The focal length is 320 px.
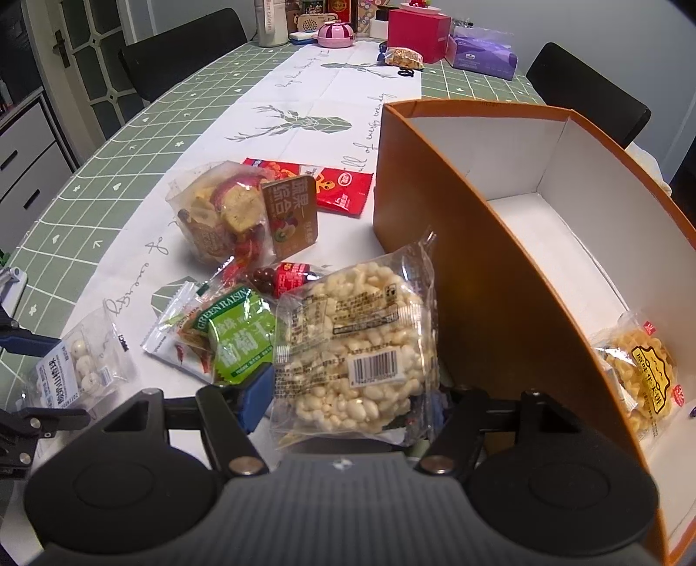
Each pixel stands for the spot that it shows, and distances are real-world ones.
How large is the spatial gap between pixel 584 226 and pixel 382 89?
0.38m

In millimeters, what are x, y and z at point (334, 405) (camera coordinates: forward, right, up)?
(112, -3, -40)

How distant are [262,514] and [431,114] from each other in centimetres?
23.5

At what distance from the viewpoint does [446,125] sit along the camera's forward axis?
0.21m

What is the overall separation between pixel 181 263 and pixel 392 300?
213 mm

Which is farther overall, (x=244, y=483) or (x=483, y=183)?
(x=483, y=183)

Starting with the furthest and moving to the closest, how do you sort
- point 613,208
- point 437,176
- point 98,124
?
point 98,124 → point 613,208 → point 437,176

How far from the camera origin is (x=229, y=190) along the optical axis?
0.21m

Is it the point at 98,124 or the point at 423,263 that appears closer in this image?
the point at 423,263

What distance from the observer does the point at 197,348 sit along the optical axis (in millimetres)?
193

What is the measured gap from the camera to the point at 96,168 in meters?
0.36

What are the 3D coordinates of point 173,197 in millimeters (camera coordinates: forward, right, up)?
(213, -127, 71)

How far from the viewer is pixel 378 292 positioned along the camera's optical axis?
4.75 inches

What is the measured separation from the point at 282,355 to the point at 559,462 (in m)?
0.11

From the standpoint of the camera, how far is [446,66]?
57.2 centimetres

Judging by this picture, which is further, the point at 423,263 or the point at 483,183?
the point at 483,183

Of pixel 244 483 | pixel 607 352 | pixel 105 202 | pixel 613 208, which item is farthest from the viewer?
pixel 105 202

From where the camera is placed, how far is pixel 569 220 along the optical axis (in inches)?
11.08

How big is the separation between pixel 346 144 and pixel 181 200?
0.716 ft

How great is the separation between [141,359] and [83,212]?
253 millimetres

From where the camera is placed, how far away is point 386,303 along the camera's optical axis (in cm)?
11.6

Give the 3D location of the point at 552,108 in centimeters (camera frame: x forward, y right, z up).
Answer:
(21.6, 19.1, 16.8)

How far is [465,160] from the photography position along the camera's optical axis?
24.4 cm
